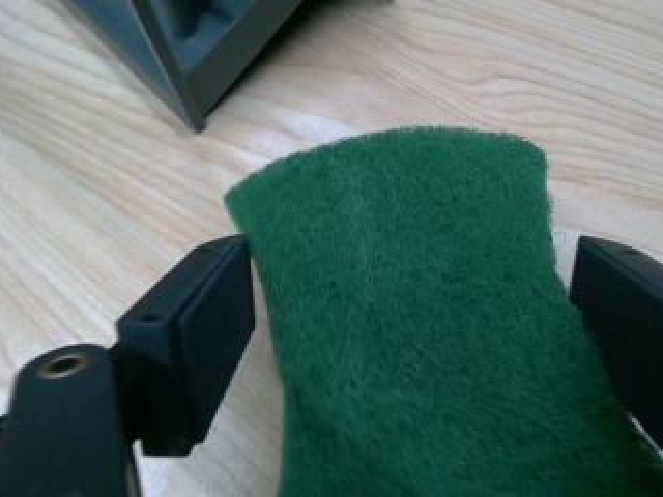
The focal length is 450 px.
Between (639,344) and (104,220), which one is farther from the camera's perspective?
(104,220)

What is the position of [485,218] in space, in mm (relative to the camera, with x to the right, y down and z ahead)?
(30, -6, 86)

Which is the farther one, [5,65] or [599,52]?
[5,65]

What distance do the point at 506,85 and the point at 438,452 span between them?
0.406 feet

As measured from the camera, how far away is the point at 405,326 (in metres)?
0.08

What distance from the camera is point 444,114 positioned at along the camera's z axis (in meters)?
0.14

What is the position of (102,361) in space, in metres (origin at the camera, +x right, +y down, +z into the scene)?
(-0.031, 0.015, 0.064)

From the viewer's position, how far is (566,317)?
8.0cm

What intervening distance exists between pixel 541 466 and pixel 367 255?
0.04m

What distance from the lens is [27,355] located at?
0.12m

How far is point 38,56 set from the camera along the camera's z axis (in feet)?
0.57

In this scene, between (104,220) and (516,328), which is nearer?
(516,328)

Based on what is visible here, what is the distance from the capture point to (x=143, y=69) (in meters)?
0.14

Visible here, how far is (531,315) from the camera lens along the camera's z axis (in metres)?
0.08

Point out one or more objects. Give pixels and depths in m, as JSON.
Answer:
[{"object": "basket", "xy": [195, 40], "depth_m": 0.137}]

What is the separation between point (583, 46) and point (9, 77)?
0.20 m

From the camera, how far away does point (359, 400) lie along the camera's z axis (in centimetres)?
7.5

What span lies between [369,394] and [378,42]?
5.17 inches
